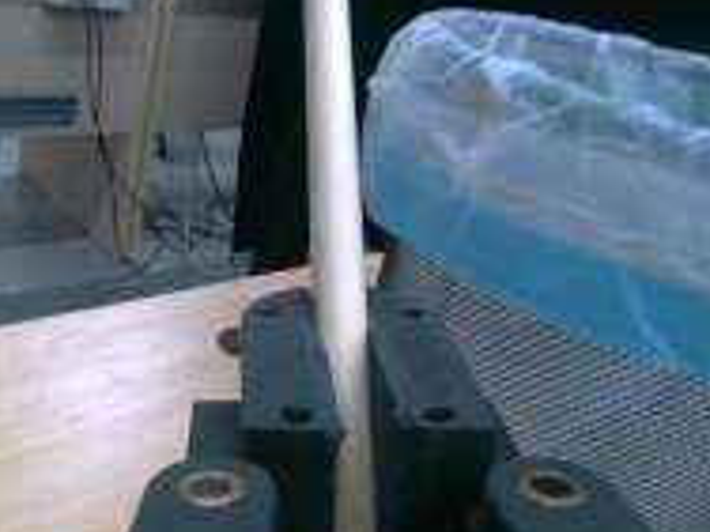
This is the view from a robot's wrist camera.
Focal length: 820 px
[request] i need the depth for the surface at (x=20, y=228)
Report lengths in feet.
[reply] 6.3 feet
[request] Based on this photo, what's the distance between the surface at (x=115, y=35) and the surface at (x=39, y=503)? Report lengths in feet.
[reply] 4.5 feet
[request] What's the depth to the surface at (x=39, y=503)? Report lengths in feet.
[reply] 1.4 feet
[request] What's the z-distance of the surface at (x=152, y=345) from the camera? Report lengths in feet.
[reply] 1.9 feet
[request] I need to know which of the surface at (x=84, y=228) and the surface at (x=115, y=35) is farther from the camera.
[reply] The surface at (x=84, y=228)
